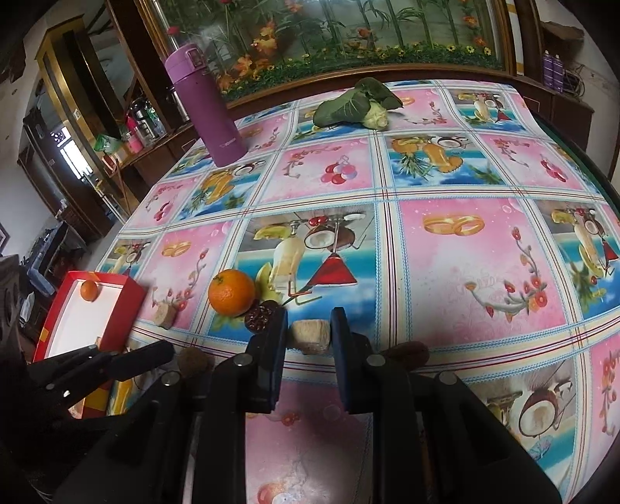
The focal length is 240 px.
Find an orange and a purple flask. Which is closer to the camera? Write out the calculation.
Orange: at (231, 293), depth ≈ 15.4 cm
Purple flask: at (198, 93), depth ≈ 27.6 cm
Comparison: 15.4 < 27.6
Answer: orange
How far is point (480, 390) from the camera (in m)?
0.090
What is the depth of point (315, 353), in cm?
11.8
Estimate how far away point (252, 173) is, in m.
0.318
